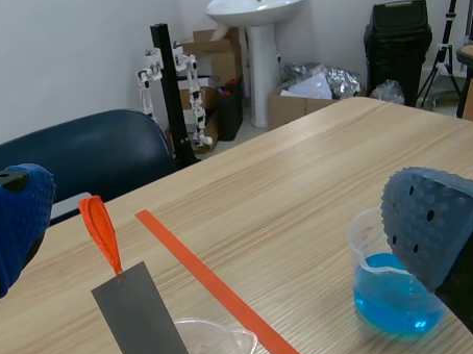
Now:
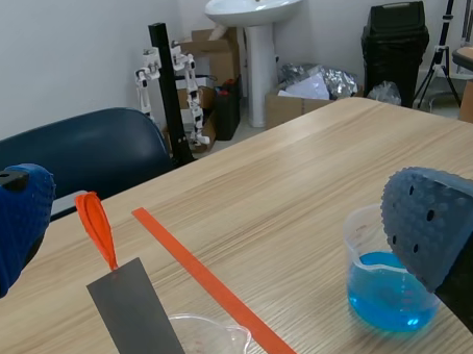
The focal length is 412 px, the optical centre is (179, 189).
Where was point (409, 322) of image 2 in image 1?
[417, 324]
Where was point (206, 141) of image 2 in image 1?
[209, 141]
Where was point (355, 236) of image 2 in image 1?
[361, 238]
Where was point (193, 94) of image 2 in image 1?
[195, 94]
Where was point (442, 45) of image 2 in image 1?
[445, 43]
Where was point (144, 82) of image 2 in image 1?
[146, 83]
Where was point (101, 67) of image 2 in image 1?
[103, 68]
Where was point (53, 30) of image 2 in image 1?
[55, 32]
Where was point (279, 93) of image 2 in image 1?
[282, 93]
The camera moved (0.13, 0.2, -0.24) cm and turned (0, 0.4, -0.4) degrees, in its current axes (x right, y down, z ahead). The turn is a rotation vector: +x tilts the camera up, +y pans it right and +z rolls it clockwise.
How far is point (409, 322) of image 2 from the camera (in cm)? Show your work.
Same point in image 1: (417, 324)
Lens distortion: small
With the camera's turn undone = (417, 324) rotated by (0, -0.4, 0.4) degrees = (412, 325)
Parallax in x = 412 - 409 = 3 px, too small to triangulate
Estimated depth ~ 34.7 cm
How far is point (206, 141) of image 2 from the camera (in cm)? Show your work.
Same point in image 1: (209, 141)
Lens distortion: small
With the camera's turn undone = (209, 141) rotated by (0, -0.4, 0.4) degrees = (206, 141)
Parallax in x = 206 - 206 = 0 px, too small to triangulate
Estimated depth ~ 215.9 cm
